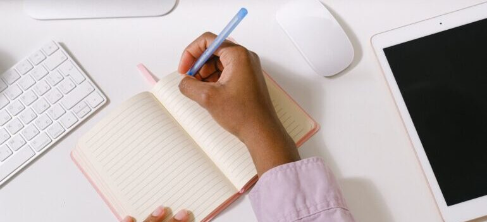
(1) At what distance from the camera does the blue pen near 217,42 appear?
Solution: 78.8 centimetres
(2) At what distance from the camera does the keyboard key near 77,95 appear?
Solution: 83.8 centimetres
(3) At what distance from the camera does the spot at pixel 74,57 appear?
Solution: 86.3 centimetres
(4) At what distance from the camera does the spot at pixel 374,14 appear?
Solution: 88.5 centimetres
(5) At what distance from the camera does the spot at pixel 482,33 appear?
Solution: 82.6 centimetres
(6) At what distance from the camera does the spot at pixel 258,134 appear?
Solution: 78.1 centimetres
